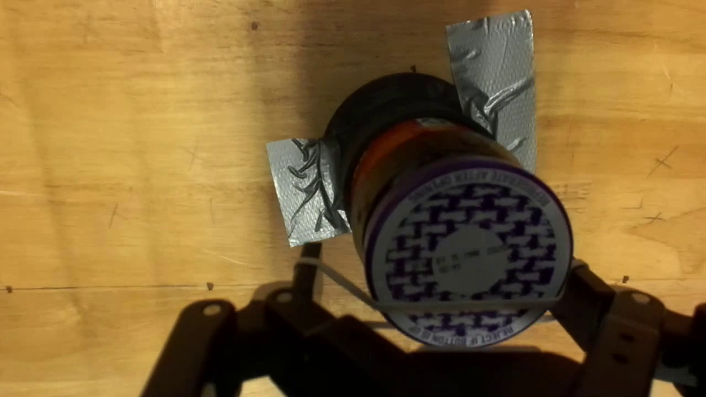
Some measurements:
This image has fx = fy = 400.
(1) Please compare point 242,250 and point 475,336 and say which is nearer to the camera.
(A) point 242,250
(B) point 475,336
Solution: B
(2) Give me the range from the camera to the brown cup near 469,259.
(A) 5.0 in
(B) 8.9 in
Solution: A
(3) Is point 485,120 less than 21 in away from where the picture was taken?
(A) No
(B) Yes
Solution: B
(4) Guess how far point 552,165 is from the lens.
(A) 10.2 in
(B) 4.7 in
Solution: A
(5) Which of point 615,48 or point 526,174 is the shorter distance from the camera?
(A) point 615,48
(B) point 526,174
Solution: B
